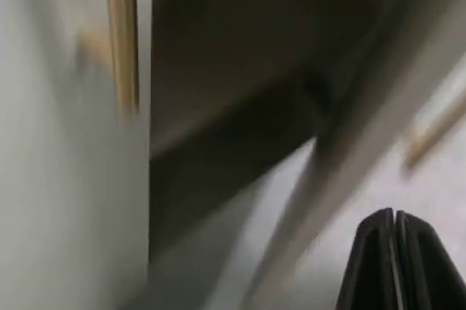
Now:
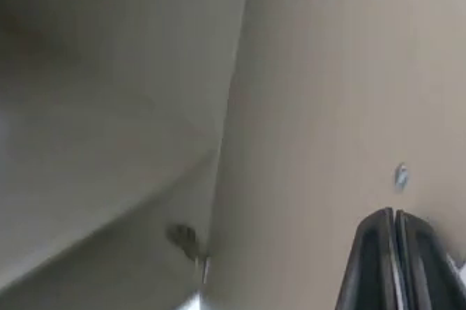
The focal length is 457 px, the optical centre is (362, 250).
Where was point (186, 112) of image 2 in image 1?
out of view
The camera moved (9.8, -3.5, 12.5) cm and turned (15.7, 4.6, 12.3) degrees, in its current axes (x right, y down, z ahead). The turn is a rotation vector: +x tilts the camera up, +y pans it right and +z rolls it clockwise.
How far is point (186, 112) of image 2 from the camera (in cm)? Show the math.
Match in image 1: out of view, so can't triangulate
Estimated depth ≈ 54.3 cm
